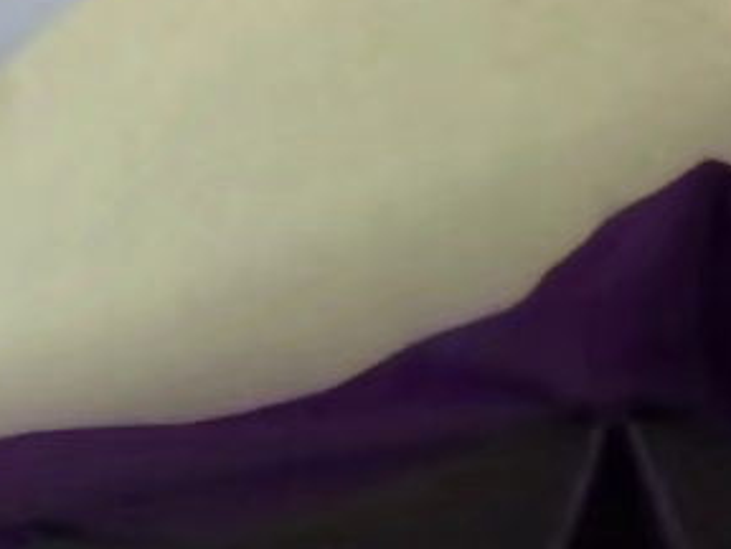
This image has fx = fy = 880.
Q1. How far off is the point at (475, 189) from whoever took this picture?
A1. It's about 21.5 cm away.

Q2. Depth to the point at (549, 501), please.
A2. It's roughly 6.8 cm from the lens.

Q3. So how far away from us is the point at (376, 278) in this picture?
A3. It's about 22.9 cm away.

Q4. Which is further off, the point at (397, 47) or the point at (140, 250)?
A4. It's the point at (140, 250).

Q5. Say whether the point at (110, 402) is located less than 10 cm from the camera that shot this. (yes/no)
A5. No

